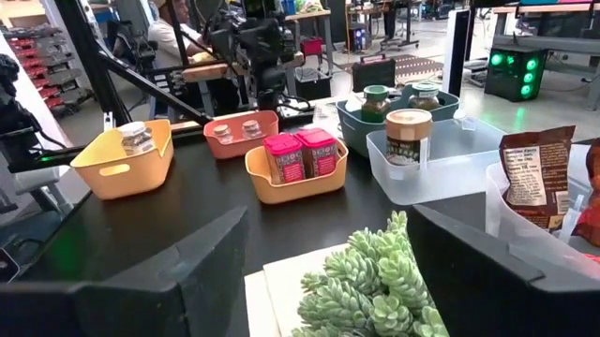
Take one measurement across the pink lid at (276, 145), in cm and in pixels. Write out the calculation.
True size ≈ 4.9 cm
Opposite edges: (265, 148), (297, 140)
Size in pixels = √((297 - 265)² + (148 - 140)²) = 33 px
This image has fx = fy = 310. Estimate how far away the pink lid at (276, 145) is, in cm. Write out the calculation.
Distance from the camera = focal length · true size / size in pixels = 310 · 4.9 / 33 = 46.0 cm
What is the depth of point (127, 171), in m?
0.521
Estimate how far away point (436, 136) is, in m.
0.507
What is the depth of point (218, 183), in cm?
54.8
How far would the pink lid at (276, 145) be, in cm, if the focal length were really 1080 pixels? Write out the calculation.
Distance from the camera = focal length · true size / size in pixels = 1080 · 4.9 / 33 = 160.4 cm
